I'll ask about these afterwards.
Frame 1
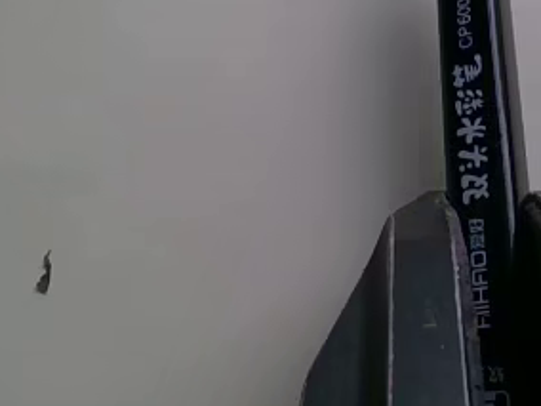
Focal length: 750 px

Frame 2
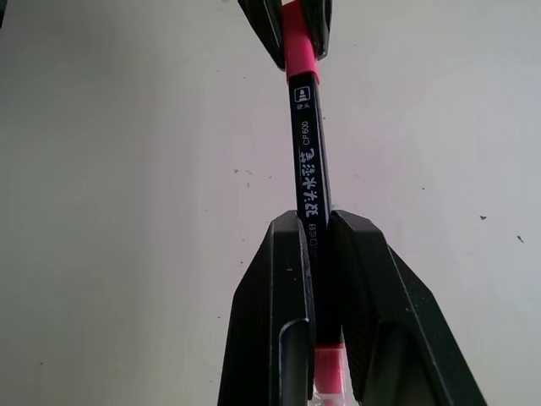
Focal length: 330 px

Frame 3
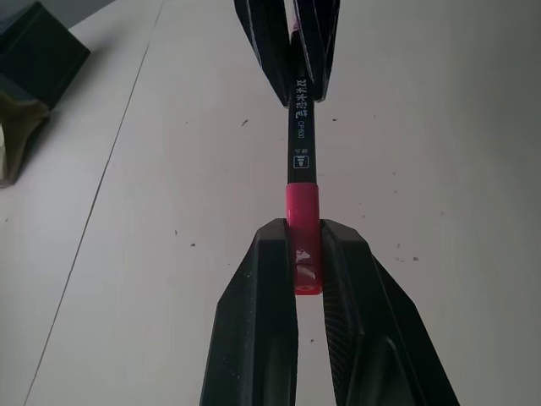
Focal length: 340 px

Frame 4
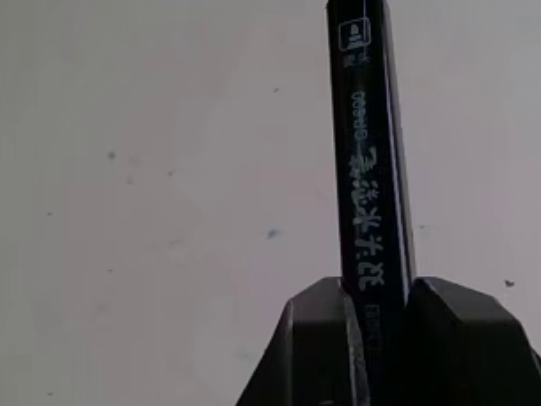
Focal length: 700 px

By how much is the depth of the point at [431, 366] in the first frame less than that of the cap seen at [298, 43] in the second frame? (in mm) 50 millimeters
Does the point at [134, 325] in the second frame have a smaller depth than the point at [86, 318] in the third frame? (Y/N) Y
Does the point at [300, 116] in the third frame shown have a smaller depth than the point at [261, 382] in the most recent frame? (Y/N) N
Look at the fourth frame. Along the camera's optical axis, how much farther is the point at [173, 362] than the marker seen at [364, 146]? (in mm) 89 millimeters
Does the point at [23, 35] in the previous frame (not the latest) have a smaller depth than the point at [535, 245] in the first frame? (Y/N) N
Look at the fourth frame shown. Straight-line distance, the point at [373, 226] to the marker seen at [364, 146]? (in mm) 13 millimeters
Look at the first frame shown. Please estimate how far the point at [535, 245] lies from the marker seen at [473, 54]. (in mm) 30 millimeters
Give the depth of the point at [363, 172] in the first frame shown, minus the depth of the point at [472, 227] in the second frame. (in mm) -55 millimeters
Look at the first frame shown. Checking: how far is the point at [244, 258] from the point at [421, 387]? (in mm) 52 millimeters
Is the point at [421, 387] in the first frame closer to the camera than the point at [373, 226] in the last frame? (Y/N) Y
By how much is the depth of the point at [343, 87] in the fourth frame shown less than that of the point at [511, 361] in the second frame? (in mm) 42 millimeters
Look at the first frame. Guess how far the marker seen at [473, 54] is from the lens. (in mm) 99 millimeters
